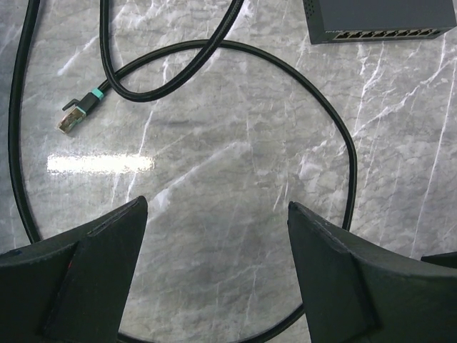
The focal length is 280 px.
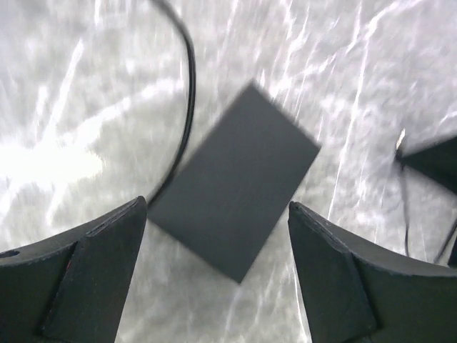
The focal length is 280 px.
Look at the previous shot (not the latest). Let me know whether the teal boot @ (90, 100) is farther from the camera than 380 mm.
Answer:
no
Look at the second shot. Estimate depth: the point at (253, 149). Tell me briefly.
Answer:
Close to 254 mm.
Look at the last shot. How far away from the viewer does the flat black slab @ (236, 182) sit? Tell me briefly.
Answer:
The flat black slab @ (236, 182) sits about 244 mm away.
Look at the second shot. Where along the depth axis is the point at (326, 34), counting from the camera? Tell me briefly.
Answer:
Depth: 339 mm.
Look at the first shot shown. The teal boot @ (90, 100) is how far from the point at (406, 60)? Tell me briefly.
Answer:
About 321 mm, straight-line.
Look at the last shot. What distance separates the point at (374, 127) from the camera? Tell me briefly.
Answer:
I'd say 354 mm.
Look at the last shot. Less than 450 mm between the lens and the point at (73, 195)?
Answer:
yes
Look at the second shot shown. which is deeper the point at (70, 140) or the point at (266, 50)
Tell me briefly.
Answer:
The point at (266, 50), it's more distant.
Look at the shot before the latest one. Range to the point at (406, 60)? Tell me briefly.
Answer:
302 mm from the camera.
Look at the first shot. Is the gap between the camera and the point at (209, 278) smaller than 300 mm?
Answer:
yes
